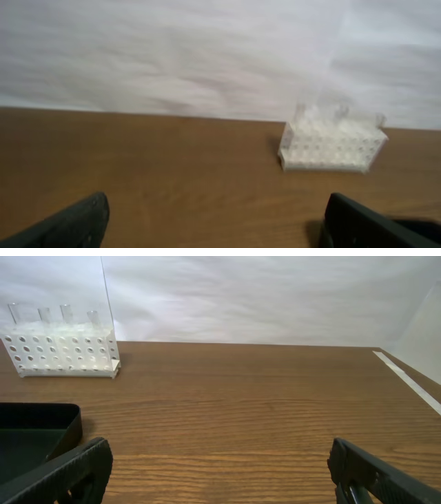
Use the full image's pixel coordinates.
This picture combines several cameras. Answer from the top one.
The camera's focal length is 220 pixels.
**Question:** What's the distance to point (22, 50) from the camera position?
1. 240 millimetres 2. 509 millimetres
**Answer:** 2

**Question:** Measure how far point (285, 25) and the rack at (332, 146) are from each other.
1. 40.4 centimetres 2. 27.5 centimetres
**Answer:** 2

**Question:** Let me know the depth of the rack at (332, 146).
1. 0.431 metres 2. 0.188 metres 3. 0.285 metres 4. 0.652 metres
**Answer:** 1

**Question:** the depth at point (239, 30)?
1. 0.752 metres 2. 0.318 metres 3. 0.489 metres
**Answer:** 3

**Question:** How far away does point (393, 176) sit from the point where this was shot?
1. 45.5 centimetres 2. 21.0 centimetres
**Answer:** 1

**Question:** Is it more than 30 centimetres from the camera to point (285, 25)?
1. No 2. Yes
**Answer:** 2

